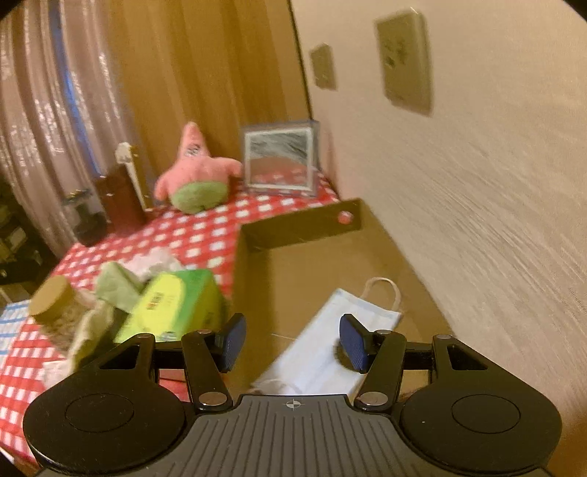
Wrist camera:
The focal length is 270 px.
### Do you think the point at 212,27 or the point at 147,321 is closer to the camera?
point at 147,321

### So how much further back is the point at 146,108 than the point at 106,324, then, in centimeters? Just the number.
30.3

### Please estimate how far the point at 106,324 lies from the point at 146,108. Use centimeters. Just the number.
61.5

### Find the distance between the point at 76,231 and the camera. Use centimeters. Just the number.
64.7

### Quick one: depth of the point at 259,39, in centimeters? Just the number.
55.6

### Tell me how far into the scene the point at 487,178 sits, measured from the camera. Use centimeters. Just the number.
13.7

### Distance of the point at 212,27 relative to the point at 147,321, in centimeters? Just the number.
71.6

